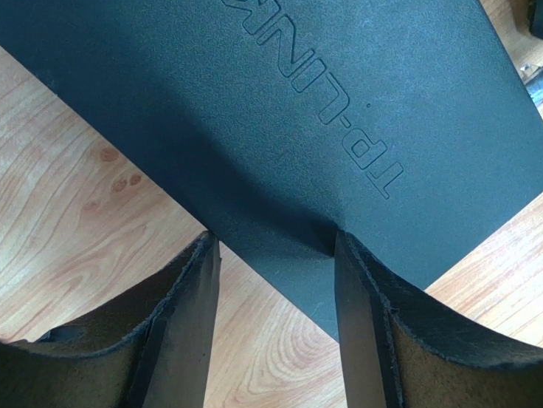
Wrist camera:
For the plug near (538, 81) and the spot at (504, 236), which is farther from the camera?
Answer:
The spot at (504, 236)
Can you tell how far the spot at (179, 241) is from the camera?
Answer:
168 mm
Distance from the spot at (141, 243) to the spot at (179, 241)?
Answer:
13 mm
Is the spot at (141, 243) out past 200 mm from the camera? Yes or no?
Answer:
No
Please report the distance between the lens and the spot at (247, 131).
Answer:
130 mm
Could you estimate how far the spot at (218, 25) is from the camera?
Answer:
117 mm
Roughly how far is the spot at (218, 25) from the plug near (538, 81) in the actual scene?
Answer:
104 mm
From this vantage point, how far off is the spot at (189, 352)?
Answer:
95 mm
